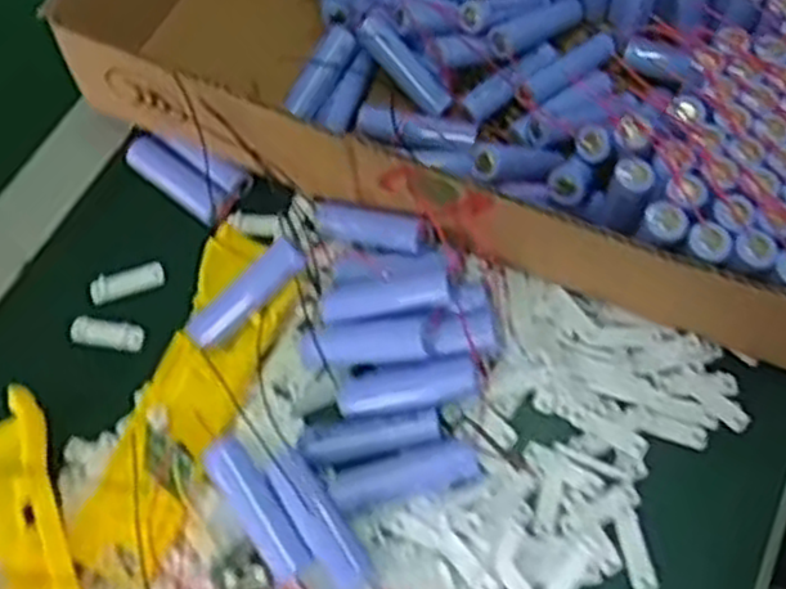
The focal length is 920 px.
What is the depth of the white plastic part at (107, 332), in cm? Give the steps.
Edges: (68, 329), (144, 340)
Actual size: about 4.0 cm
Size in pixels = sqrt((144 - 68)^2 + (340 - 329)^2) = 77 px
Depth = focal length * actual size / size in pixels = 920 * 4.0 / 77 = 47.8 cm
